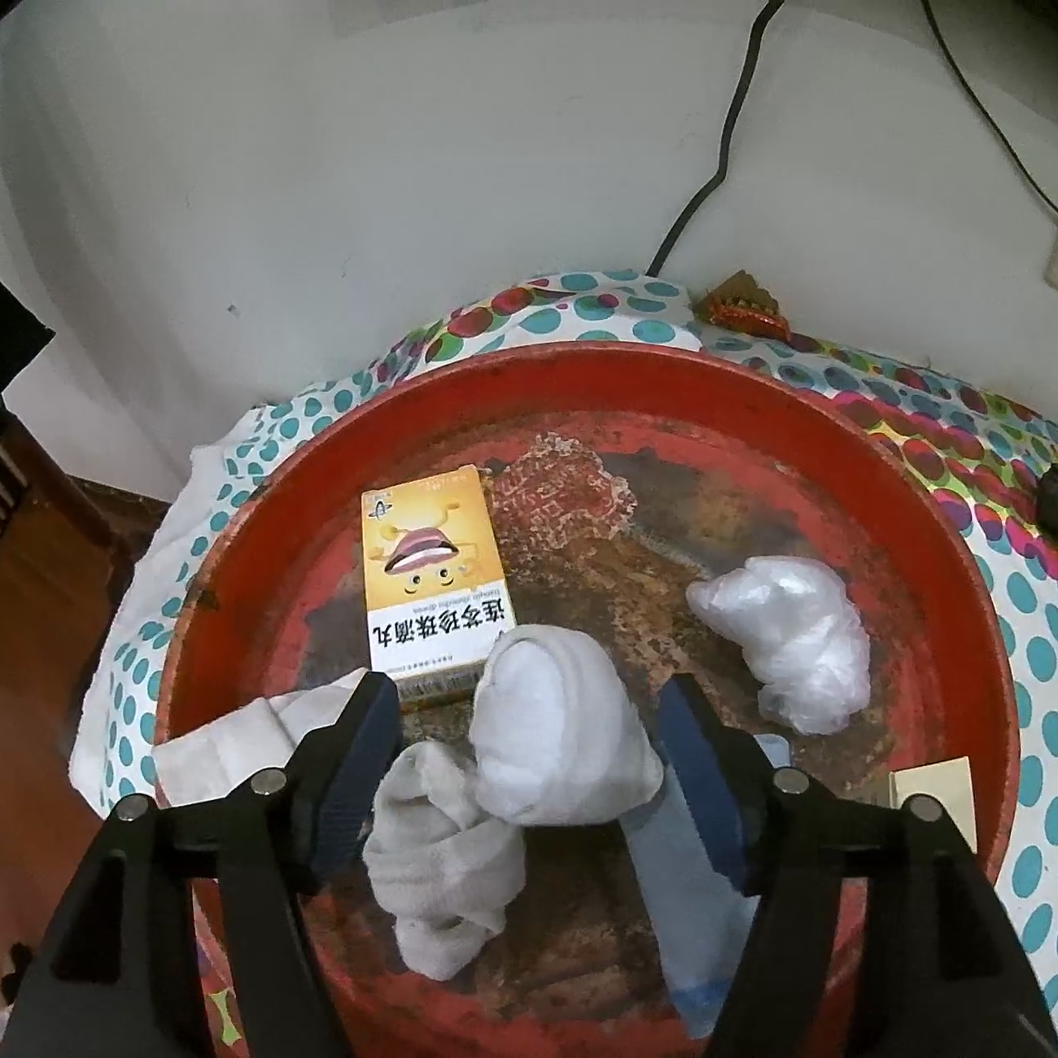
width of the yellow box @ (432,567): 5.0 cm
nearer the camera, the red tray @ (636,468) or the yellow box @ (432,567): the yellow box
